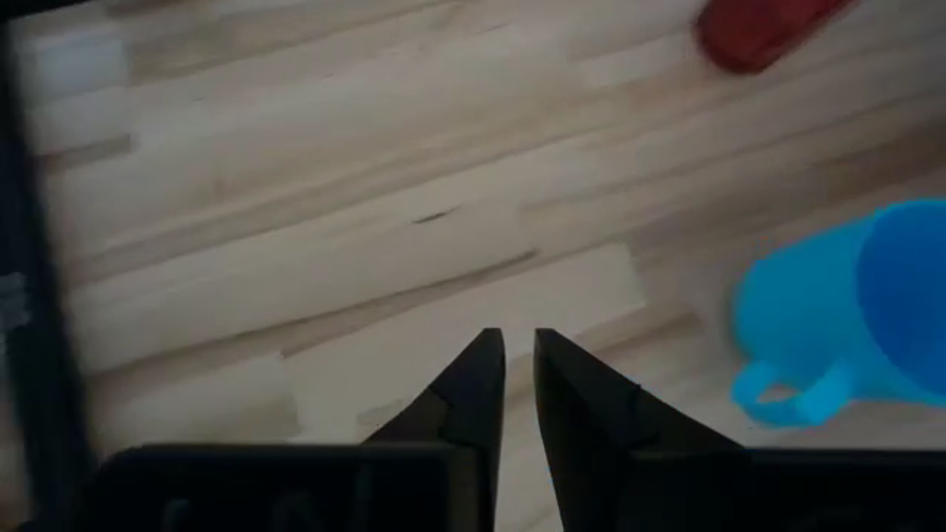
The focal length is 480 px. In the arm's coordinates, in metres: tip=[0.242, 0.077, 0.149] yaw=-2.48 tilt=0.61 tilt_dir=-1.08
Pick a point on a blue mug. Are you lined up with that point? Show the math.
Blue mug: at (838, 303)
Spot straight below the gripper: (461, 378)
Gap right in the picture ≈ 0.155 m
Gap up in the picture ≈ 0.028 m
Picture right, in the arm's axes = (cos(yaw), sin(yaw)) = (cos(-2.48), sin(-2.48)) = (-0.789, -0.614)
Picture up, in the arm's axes = (-sin(yaw), cos(yaw)) = (0.614, -0.789)
Move = gap right · picture right + gap up · picture up = 0.155 · (-0.789, -0.614) + 0.028 · (0.614, -0.789) = (-0.105, -0.117) m
Goal = tip + move = (0.242, 0.077) + (-0.105, -0.117) = (0.137, -0.040) m
Distance to move = √((-0.105)² + (-0.117)²) = 0.157 m
Lined up (within 0.02 m)? 0.157 ≥ 0.02, so no
